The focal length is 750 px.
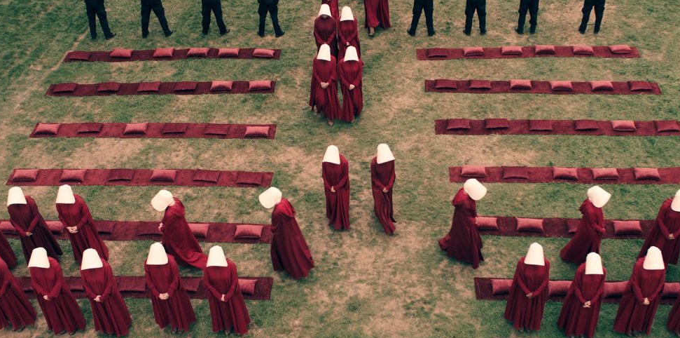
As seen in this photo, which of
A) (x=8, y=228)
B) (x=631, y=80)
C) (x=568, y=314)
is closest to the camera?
(x=568, y=314)

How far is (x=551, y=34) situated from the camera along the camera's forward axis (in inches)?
585

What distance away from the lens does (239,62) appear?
48.2ft

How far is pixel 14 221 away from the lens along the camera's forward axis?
10.5 m

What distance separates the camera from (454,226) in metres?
10.3

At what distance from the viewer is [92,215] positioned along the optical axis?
11.7 m

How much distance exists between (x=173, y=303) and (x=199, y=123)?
4.52 metres

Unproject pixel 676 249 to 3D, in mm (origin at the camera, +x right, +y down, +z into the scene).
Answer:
(4654, 1108, 10175)

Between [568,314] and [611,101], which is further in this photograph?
[611,101]

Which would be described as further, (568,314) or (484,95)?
(484,95)

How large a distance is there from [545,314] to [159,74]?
28.3 feet

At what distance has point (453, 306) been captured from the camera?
9.98m

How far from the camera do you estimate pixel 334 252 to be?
10.9 m

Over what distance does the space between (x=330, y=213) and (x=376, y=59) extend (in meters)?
4.46

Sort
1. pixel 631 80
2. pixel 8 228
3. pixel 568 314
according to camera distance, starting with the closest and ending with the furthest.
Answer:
pixel 568 314, pixel 8 228, pixel 631 80

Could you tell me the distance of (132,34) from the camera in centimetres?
1570

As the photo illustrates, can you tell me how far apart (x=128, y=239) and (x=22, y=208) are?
1.55 meters

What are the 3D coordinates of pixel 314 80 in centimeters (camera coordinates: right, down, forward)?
(-43, -151, 1279)

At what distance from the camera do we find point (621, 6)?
50.6 feet

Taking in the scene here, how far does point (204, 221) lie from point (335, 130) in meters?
2.88

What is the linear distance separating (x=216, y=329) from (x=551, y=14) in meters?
9.78

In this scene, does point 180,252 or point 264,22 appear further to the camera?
point 264,22

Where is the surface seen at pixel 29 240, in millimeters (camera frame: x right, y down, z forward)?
(-4387, 1006, 10752)
